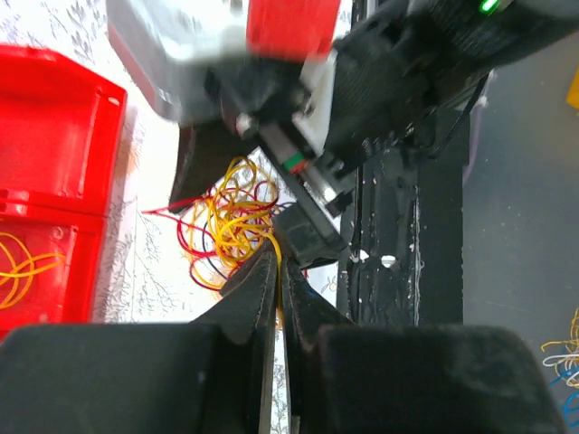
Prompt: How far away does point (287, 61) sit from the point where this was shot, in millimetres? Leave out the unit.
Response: 87

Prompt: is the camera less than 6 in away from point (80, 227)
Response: No

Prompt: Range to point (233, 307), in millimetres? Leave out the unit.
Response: 89

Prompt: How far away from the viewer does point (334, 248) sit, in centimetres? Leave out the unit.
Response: 13.6

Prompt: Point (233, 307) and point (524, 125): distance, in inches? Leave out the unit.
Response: 18.4

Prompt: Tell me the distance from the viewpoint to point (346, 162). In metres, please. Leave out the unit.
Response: 0.164

